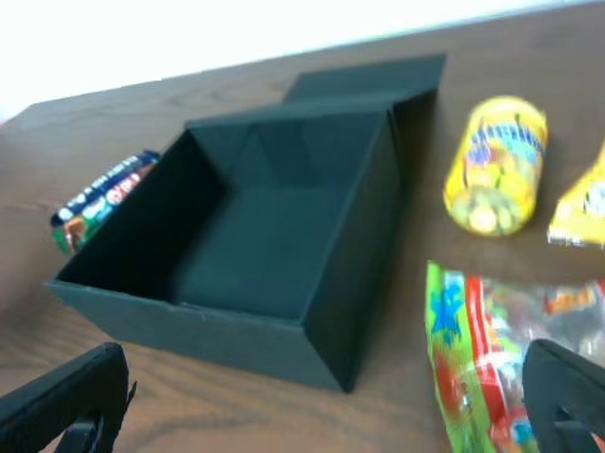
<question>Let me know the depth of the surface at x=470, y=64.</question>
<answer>It's roughly 44.3 centimeters from the lens.</answer>
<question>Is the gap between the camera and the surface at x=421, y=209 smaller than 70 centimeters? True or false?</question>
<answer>True.</answer>
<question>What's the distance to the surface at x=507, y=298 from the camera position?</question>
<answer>22.4 centimeters or so.</answer>
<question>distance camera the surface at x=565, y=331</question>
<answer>It's about 20.3 centimeters away.</answer>
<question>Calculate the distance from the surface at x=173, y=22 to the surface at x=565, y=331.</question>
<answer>Best guess: 72.8 centimeters.</answer>
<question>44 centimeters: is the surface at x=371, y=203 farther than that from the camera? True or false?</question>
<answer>False.</answer>
